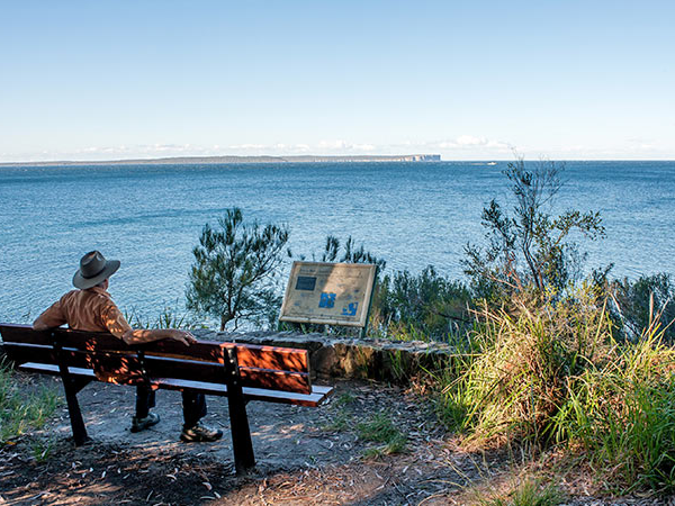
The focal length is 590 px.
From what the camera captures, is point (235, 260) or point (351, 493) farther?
point (235, 260)

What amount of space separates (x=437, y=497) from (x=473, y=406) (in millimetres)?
985

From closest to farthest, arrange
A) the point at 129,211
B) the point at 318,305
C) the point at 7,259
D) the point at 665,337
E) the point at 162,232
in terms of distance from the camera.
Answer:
the point at 318,305
the point at 665,337
the point at 7,259
the point at 162,232
the point at 129,211

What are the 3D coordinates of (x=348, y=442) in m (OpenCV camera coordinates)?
(0.07, 1.30, 4.06)

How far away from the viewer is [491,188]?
72.0m

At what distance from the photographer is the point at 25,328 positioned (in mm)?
3971

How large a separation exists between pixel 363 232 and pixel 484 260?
20.1 meters

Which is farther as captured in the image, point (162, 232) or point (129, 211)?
point (129, 211)

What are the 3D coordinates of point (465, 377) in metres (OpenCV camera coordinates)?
(0.94, 0.91, 4.37)

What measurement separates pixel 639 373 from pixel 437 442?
1335mm

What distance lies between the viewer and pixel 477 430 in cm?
383

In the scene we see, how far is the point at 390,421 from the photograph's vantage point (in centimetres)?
431

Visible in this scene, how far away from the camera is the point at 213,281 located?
38.7 feet

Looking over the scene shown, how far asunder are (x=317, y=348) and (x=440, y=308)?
18.8 feet

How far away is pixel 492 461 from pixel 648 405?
3.14 ft

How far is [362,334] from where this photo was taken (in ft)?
20.5

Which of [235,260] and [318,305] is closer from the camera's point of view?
[318,305]

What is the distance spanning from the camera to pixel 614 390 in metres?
3.58

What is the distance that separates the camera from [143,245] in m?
27.8

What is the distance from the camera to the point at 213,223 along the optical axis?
39.0 metres

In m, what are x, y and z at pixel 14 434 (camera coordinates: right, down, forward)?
(-2.22, 1.25, 4.06)

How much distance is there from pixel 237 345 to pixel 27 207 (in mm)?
53423

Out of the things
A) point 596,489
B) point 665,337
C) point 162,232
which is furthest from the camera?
point 162,232
